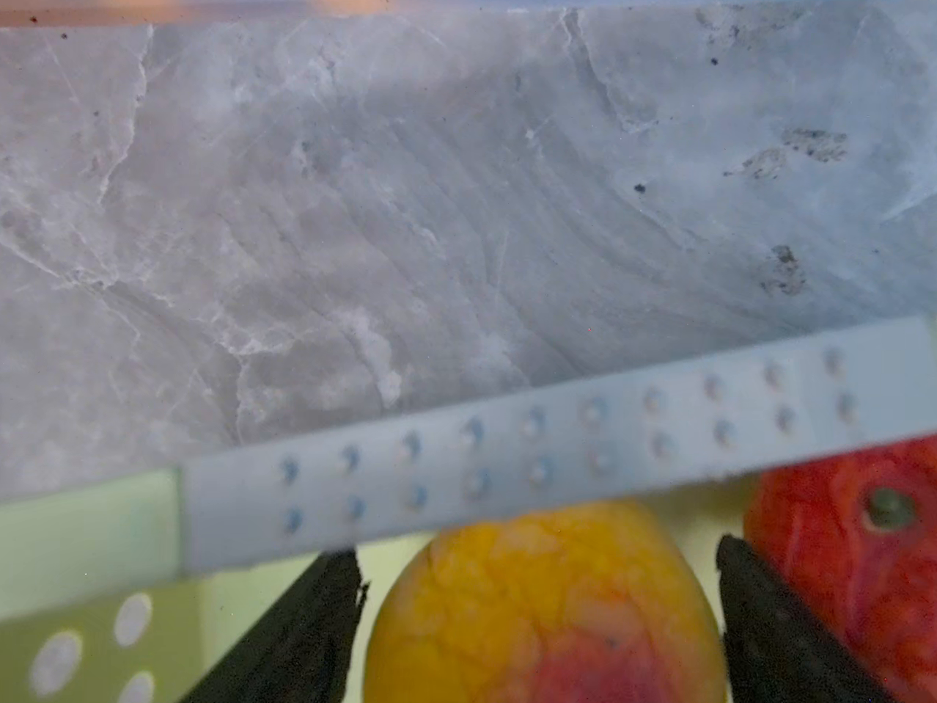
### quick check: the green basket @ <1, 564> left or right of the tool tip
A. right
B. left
B

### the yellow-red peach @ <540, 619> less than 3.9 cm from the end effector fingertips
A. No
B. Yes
B

